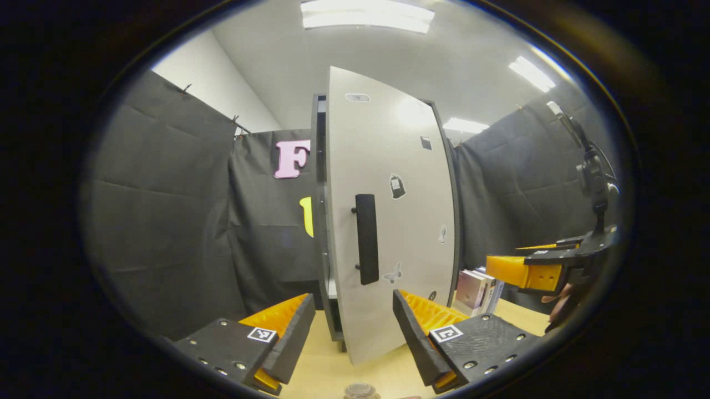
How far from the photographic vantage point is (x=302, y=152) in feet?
3.962

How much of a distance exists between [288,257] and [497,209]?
1.499 meters

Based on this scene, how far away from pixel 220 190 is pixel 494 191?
192.5cm

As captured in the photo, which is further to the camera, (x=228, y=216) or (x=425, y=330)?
(x=228, y=216)

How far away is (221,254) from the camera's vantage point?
83.6 centimetres

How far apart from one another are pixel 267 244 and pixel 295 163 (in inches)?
26.10

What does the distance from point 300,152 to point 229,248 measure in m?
0.912

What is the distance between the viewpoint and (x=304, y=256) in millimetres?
1038

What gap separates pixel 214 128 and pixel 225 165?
32.6cm

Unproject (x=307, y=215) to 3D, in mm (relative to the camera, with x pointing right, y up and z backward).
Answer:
(-295, -92, -1105)

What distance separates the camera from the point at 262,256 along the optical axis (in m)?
0.986

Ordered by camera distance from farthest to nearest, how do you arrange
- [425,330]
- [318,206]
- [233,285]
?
1. [233,285]
2. [318,206]
3. [425,330]

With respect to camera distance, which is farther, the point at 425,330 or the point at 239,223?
the point at 239,223

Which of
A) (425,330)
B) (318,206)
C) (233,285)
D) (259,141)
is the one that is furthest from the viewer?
(259,141)

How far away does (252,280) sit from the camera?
95.0 cm

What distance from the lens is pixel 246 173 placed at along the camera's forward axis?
1070mm

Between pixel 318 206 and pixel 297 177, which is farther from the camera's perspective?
pixel 297 177

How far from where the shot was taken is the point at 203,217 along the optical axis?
762mm

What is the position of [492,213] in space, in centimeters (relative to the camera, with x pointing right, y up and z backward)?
(102.6, -8.7, -101.4)

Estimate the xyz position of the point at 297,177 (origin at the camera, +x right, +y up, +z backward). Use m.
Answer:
(-0.382, 0.194, -1.154)

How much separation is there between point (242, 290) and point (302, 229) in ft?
2.293

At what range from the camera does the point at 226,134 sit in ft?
3.244

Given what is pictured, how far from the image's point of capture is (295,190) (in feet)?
3.716
